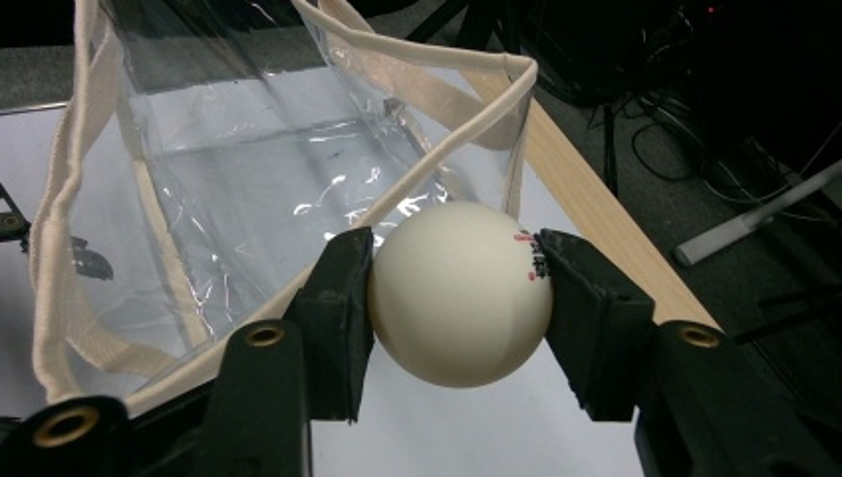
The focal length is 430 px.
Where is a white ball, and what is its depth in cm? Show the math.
Position in the image: (459, 293)
Endpoints: (430, 210), (487, 381)
Apparent size = √((487 - 430)² + (381 - 210)²) = 180 px
Actual size ≈ 3.7 cm
Depth = focal length × actual size / apparent size = 430 × 3.7 / 180 = 8.8 cm
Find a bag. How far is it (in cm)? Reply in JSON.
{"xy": [243, 146], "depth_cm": 38.0}
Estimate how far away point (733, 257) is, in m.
1.391
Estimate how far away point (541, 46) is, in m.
1.546
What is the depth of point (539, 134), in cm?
51.5
